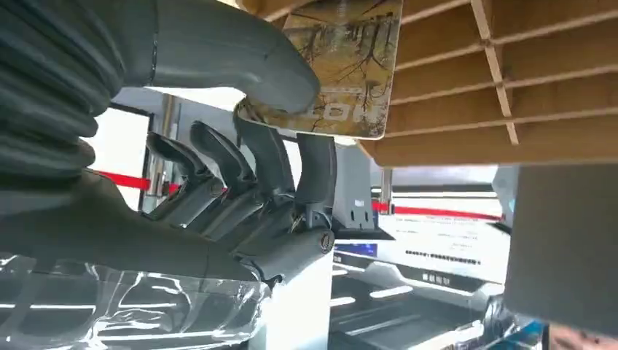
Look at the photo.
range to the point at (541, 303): 22.1 cm
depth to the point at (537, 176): 25.0 cm
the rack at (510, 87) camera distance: 14.4 cm
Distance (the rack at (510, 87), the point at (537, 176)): 14.5 cm
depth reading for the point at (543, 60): 13.1 cm
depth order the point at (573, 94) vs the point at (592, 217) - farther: the point at (592, 217)
